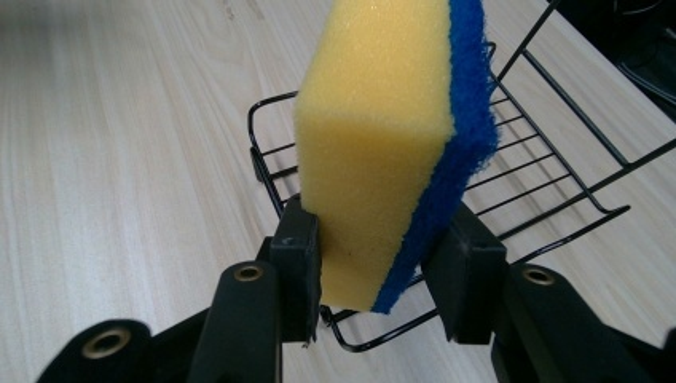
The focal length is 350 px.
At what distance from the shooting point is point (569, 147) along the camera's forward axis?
29.9cm

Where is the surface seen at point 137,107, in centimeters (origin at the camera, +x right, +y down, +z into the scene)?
(-15.3, -6.4, 26.5)

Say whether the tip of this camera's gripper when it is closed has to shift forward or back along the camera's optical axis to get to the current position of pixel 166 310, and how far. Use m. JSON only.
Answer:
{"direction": "forward", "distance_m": 0.089}

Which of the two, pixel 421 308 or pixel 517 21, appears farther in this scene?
pixel 517 21

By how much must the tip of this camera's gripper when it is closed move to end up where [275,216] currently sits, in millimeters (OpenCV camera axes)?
(-51, 10, 123)

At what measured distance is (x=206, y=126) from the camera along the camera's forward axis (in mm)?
263

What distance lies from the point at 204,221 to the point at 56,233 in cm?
8.9

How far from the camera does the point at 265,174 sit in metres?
0.20

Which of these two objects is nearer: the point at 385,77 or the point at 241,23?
the point at 385,77

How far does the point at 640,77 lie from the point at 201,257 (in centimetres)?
205.4

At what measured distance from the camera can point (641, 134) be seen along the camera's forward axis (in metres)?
0.32

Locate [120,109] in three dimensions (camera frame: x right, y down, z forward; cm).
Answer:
(-16.5, -6.2, 26.2)

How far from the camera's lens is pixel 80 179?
0.763 ft

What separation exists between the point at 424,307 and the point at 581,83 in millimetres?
286

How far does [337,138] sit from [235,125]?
223mm

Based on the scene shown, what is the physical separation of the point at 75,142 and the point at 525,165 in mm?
342

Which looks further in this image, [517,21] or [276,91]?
[517,21]

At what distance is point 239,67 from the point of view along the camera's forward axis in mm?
294

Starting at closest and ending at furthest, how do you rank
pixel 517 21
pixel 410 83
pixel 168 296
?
pixel 410 83
pixel 168 296
pixel 517 21

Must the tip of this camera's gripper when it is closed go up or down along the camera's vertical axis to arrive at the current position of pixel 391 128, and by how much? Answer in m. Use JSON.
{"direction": "up", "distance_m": 0.017}

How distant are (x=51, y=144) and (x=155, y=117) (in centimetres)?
7.0

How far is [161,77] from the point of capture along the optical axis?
0.28 meters

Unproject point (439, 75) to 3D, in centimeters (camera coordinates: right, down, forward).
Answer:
(1.8, -2.1, 6.2)

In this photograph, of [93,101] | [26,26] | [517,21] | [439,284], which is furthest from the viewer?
[517,21]

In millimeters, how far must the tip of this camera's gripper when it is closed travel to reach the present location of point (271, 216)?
134

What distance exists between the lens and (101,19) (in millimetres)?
303

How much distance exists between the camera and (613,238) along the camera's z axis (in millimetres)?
261
